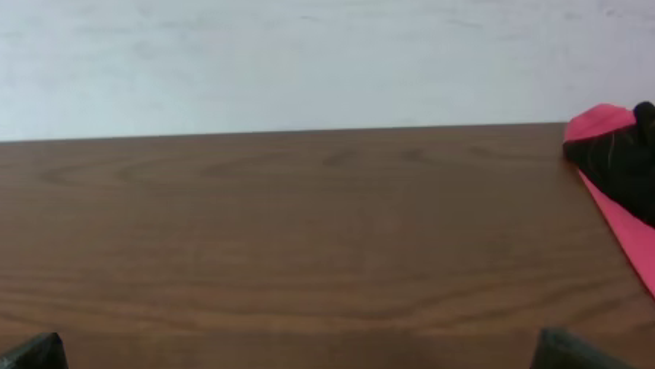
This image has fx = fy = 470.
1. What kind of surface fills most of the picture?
A brown wood-grain surface
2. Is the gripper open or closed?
Open
3. Kindly provide the distance between the pale wall located at (x=272, y=24) and the surface at (x=113, y=44). (in inches) Answer in a sentence.
distance from the pale wall located at (x=272, y=24) to the surface at (x=113, y=44) is roughly 7.6 inches
4. Estimate the distance between the camera and the surface at (x=207, y=353). (in inches) Answer in a sentence.
From the viewpoint of this photo, the surface at (x=207, y=353) is 12.0 inches away.
5. Quick one: depth of the pale wall located at (x=272, y=24)? (in inches) Answer in a sentence.
Measured from the camera, the pale wall located at (x=272, y=24) is 21.2 inches away.
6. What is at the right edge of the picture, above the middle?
It is something pink and black that looks like fabric.
7. Camera distance of the surface at (x=359, y=355)? (in inches) Answer in a sentence.
The surface at (x=359, y=355) is at a depth of 12.0 inches.
